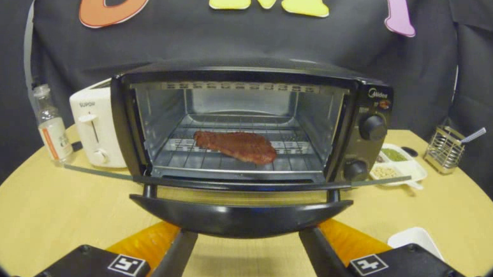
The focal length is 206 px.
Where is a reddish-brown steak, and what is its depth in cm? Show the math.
Position in the image: (236, 147)
Edge pixels: (194, 134), (276, 154)
Apparent size = sqrt((276 - 194)^2 + (154 - 134)^2) = 84 px
Actual size ≈ 13.3 cm
Depth = focal length * actual size / apparent size = 206 * 13.3 / 84 = 32.6 cm
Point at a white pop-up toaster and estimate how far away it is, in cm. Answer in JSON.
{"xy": [93, 128], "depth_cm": 27.1}
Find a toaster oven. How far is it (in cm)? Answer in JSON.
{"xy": [251, 125], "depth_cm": 42.2}
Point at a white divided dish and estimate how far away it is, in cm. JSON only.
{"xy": [397, 165], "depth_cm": 34.4}
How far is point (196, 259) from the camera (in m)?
0.19
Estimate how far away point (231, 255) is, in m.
0.20
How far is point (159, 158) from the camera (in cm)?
28.0
